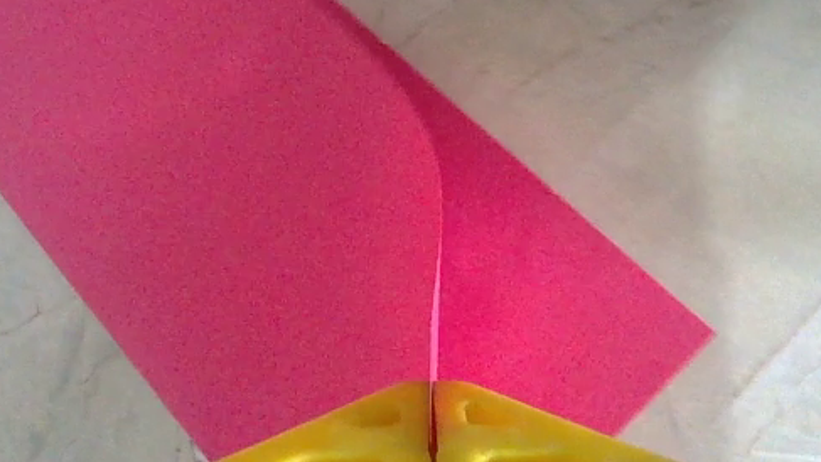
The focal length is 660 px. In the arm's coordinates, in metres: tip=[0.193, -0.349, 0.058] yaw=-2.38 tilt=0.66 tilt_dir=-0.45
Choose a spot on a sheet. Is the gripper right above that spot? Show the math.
Sheet: pixel (236, 184)
Going straight down, the gripper lands at: (486, 374)
Gap right in the image ≈ -0.058 m
Gap up in the image ≈ 0.041 m
Image right, in the arm's axes = (cos(yaw), sin(yaw)) = (cos(-2.38), sin(-2.38)) = (-0.724, -0.690)
Image up, in the arm's axes = (-sin(yaw), cos(yaw)) = (0.690, -0.724)
Move = gap right × image right + gap up × image up = -0.058 × (-0.724, -0.690) + 0.041 × (0.690, -0.724) = (0.070, 0.010) m
Goal = tip + move = (0.193, -0.349) + (0.070, 0.010) = (0.263, -0.339) m
Length of the move = √(0.070² + 0.010²) = 0.071 m
Lined up (within 0.02 m)? 0.071 ≥ 0.02, so no
